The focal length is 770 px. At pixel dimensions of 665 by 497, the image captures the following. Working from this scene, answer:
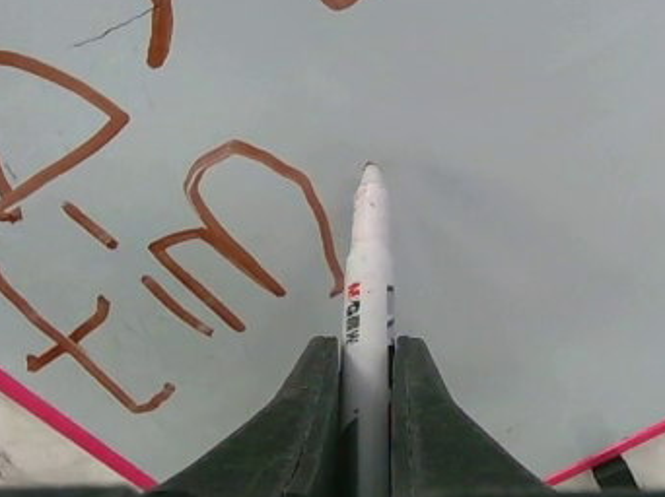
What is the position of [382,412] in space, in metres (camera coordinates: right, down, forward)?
(0.007, 0.022, 0.104)

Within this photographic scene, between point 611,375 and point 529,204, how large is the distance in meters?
0.083

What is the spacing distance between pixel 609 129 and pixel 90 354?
0.156 metres

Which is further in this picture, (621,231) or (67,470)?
(67,470)

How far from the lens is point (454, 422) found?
98 mm

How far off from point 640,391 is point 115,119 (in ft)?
0.647

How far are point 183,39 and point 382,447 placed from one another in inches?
4.49

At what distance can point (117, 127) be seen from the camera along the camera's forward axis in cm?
18.3

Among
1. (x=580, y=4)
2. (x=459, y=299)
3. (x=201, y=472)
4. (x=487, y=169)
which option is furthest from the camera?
(x=459, y=299)

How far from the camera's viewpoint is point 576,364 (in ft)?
0.823

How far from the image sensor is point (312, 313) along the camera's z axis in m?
0.223

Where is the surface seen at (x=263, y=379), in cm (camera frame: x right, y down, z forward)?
(-2.1, 4.0, 23.5)

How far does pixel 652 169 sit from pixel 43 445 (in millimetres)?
323

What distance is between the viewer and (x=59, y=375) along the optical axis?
0.223m

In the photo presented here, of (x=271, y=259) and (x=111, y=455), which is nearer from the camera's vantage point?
(x=271, y=259)

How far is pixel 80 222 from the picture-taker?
196 mm

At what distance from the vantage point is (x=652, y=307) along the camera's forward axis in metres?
0.241

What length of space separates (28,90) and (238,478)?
0.125m

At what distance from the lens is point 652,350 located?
252 mm

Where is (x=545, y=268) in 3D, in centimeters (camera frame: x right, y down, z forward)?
(6.4, 0.6, 22.5)

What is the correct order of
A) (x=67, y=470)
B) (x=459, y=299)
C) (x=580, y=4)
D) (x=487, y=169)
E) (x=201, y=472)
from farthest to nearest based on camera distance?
1. (x=67, y=470)
2. (x=459, y=299)
3. (x=487, y=169)
4. (x=580, y=4)
5. (x=201, y=472)

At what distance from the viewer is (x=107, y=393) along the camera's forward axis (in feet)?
0.751

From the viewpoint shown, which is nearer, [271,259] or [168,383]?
[271,259]
